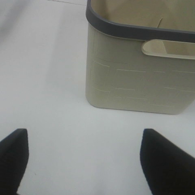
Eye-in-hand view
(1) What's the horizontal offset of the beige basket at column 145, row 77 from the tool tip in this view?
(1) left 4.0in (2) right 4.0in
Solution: (2)
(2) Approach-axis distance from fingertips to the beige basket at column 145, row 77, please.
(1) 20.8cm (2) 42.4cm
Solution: (1)
